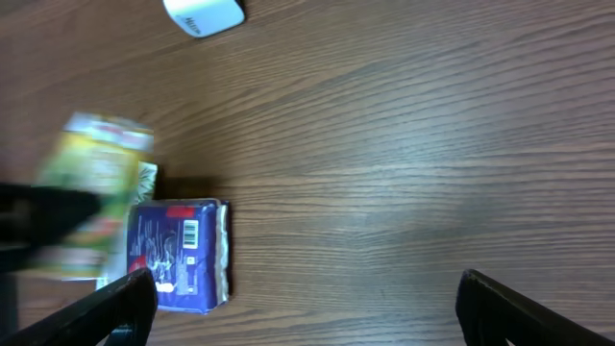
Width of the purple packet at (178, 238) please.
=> I'd estimate 13.2 cm.
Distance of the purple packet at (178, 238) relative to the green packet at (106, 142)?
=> Around 16.0 cm, point to point.
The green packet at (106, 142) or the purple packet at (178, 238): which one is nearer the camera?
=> The green packet is closest.
